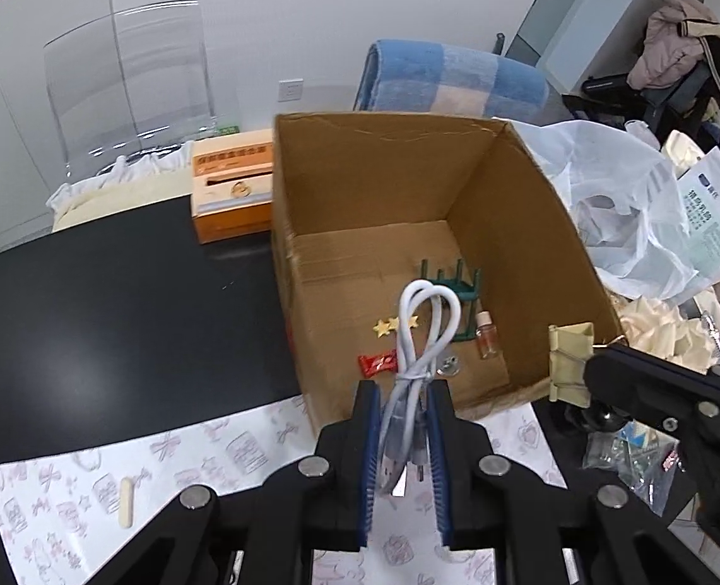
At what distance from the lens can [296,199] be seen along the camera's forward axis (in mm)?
449

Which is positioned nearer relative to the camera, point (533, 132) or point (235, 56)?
point (533, 132)

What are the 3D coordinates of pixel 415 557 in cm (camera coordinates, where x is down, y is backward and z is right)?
(31.1, -37.4, 5.6)

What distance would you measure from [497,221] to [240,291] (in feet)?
1.108

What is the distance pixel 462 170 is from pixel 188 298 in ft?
1.274

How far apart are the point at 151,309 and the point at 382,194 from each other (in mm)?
335

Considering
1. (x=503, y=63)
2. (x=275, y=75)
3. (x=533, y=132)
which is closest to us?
(x=533, y=132)

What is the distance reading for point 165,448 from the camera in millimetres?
384

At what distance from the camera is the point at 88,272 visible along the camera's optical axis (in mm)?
453

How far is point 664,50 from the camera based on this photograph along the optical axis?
130.8 cm

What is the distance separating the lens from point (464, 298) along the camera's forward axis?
0.465 meters

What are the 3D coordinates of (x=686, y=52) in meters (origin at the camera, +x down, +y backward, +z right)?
(-1.293, -1.184, 1.670)

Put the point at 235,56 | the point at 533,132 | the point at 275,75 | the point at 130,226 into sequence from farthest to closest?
the point at 275,75 > the point at 235,56 > the point at 533,132 > the point at 130,226

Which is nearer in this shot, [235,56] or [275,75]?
[235,56]

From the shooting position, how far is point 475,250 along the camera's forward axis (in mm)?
518

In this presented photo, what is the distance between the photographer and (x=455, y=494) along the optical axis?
0.231 feet

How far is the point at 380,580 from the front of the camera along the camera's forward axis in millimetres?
356

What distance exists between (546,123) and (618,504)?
8.290ft

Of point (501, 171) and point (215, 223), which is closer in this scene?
point (501, 171)

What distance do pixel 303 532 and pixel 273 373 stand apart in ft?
1.305

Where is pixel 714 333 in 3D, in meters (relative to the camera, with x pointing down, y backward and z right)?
(0.094, -0.584, 0.775)

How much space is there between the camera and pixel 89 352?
41.0cm

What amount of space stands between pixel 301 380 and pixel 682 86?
2.391 m
